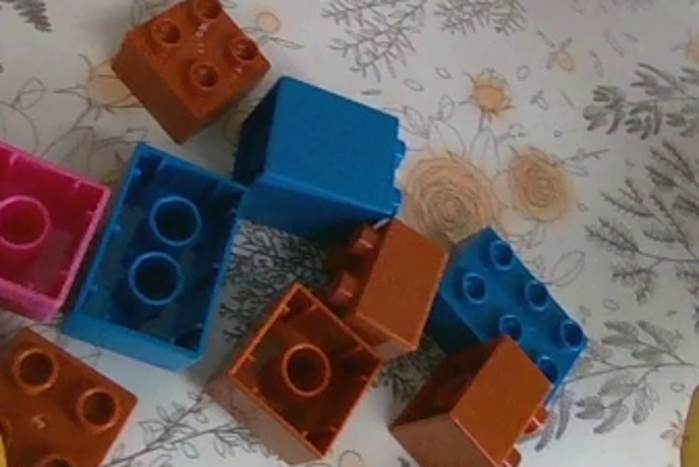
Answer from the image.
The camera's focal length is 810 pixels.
If you edit the photo so the blue brick at x=146, y=301 and the pink lego at x=17, y=227 trade places, would the pink lego at x=17, y=227 then be on the left or right of the blue brick at x=146, y=301? Answer: right
Working up from the photo's lower edge, would the blue brick at x=146, y=301 be met sooner than the pink lego at x=17, y=227? Answer: yes
Of the right or left border of the picture, which does the pink lego at x=17, y=227 sit nearer to? Answer: left
Scanning this image right to left, as in Arabic, would you reach the blue brick at x=146, y=301 before or after the centre? Answer: after
